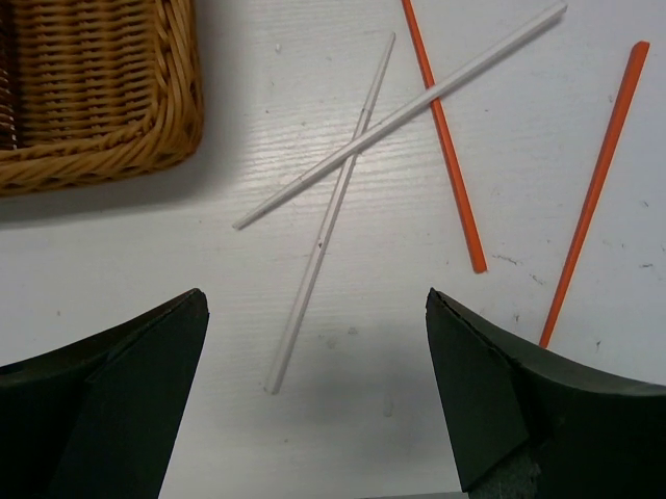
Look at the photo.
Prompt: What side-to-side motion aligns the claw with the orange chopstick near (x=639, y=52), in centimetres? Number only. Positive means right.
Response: +18.4

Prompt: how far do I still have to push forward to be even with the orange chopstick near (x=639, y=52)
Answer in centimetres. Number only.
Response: 16.0

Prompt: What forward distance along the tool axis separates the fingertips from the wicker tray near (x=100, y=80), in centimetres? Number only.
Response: 15.7

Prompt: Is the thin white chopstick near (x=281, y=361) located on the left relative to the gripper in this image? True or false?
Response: True.

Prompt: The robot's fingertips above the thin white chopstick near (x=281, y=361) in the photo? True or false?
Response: True.

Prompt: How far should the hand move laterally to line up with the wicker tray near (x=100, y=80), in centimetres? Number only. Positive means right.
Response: -13.8

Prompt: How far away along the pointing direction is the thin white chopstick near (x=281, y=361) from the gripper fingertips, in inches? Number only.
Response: 1.1

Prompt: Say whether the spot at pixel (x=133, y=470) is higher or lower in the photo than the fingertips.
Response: Lower.

